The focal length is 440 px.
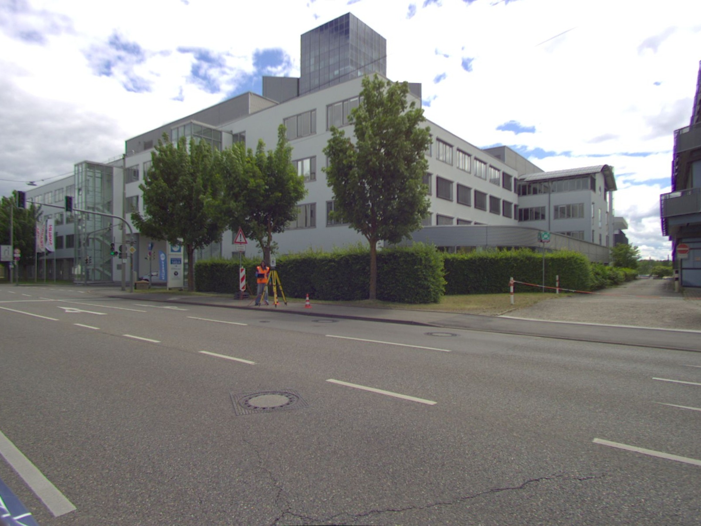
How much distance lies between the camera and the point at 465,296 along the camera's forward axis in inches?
896

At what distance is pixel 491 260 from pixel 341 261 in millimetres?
8877

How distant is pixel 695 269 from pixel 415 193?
20352mm

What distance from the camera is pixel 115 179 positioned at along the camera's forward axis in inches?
2114

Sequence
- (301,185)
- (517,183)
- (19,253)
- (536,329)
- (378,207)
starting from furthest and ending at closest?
1. (517,183)
2. (19,253)
3. (301,185)
4. (378,207)
5. (536,329)

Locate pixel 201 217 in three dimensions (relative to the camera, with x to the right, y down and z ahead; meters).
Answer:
(-8.58, -2.53, 24.86)

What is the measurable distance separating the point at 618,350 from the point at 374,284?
398 inches

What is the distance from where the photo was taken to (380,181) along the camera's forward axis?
15904mm

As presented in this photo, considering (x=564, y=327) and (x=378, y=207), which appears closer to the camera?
(x=564, y=327)

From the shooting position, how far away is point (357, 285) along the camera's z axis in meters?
19.2

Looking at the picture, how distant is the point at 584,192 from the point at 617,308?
5185 cm

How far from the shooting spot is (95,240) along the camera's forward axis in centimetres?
5183

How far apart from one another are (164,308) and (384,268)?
29.8ft

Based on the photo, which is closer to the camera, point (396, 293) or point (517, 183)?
point (396, 293)

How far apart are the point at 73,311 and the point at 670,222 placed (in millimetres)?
33654

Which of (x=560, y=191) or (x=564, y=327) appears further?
(x=560, y=191)

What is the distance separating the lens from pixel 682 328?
36.2ft

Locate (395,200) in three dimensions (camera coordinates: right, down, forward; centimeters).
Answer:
(159, -215, 1565)

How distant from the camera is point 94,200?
51.8 metres

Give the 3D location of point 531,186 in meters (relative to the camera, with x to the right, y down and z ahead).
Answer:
(28.65, -11.87, 70.45)

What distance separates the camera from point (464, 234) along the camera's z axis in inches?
1156

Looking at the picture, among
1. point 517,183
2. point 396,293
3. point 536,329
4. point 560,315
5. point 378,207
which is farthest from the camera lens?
point 517,183

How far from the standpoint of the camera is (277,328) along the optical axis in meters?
11.1
